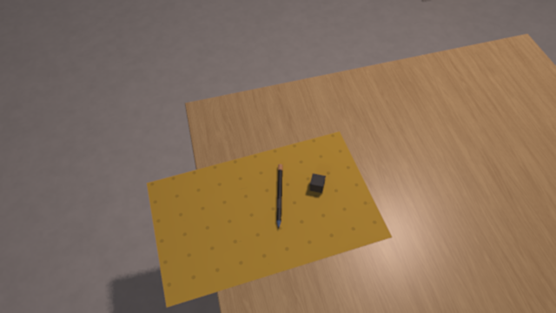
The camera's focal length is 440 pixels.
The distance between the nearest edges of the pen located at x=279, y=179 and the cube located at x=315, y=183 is 5.6cm.
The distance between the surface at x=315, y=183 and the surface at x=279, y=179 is 7.9cm.
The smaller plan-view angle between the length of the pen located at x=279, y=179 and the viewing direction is 4 degrees.
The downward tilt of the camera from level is 55 degrees.
